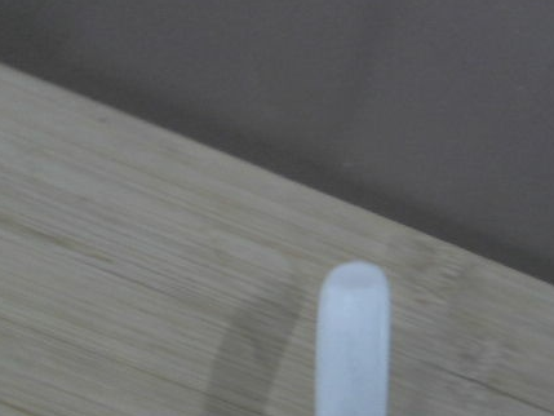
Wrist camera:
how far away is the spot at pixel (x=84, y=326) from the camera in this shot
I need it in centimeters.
17.2
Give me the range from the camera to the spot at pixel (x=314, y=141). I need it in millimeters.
187
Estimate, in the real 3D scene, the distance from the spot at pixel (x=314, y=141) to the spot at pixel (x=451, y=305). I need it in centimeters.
6.4
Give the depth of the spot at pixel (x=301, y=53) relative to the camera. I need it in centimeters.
18.6
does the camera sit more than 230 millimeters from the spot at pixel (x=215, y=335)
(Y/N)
N
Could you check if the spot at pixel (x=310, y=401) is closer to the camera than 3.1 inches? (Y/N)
N
